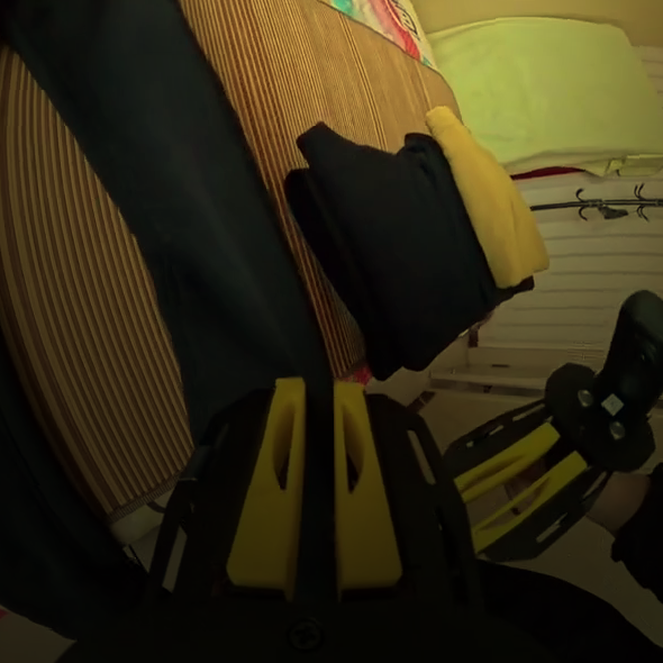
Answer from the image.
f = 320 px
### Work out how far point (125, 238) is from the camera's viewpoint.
0.264 metres.

